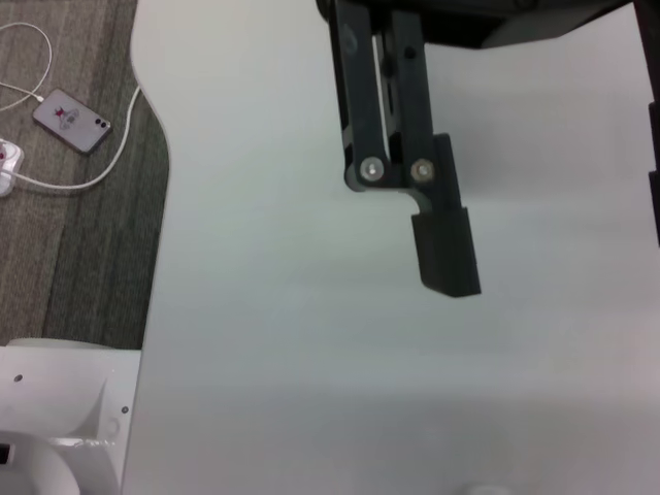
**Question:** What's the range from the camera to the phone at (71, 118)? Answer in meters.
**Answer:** It's about 1.149 meters away.

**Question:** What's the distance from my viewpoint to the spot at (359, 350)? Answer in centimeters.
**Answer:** The depth is 20.7 centimeters.

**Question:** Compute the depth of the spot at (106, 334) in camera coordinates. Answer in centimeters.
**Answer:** 102.6 centimeters from the camera.

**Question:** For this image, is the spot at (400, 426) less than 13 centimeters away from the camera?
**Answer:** nope

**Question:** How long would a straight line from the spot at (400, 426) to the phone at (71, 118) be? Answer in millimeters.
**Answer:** About 1116 millimeters, straight-line.

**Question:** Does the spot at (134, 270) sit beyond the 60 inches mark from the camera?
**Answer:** nope

